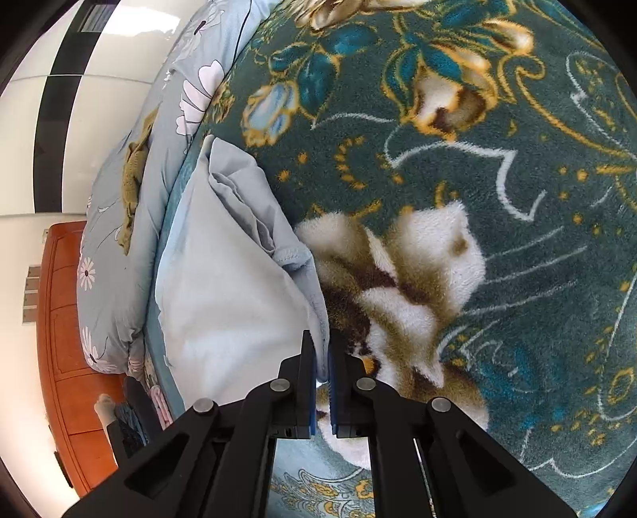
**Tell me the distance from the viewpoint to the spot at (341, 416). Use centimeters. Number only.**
6.7

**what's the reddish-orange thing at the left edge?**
It looks like a wooden piece of furniture with a paneled surface.

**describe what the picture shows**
A black two-jaw gripper is holding or touching a light grey-blue piece of cloth on a bed with a dark green floral blanket, with a wall and wooden furniture off to the left.

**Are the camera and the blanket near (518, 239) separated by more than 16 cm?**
No.

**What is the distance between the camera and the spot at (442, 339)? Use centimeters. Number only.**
9.6

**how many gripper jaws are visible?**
two

